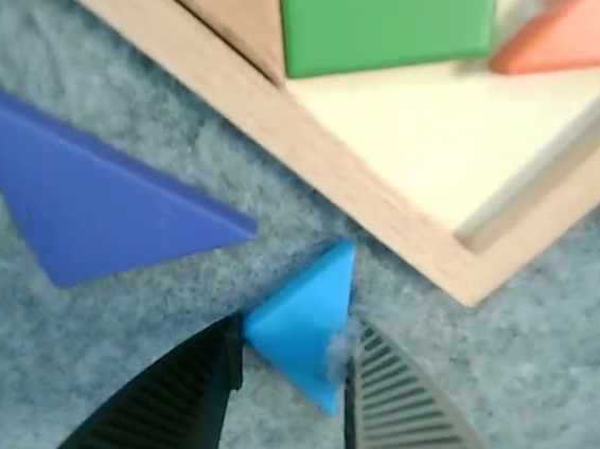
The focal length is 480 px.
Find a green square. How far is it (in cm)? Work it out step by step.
Location: (380, 33)
Edge pixels: (283, 39), (494, 39)
Apparent size = 494 − 283 = 211 px
Physical size ≈ 3.5 cm
Depth = focal length × physical size ÷ apparent size = 480 × 3.5 ÷ 211 = 8.0 cm
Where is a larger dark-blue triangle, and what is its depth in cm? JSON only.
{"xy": [83, 207], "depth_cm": 9.9}
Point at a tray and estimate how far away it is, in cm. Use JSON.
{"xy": [275, 138], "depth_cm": 9.1}
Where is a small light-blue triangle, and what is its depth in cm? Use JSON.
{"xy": [300, 318], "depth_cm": 11.2}
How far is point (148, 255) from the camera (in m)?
0.104
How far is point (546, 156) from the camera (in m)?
0.097
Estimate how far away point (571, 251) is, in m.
0.110
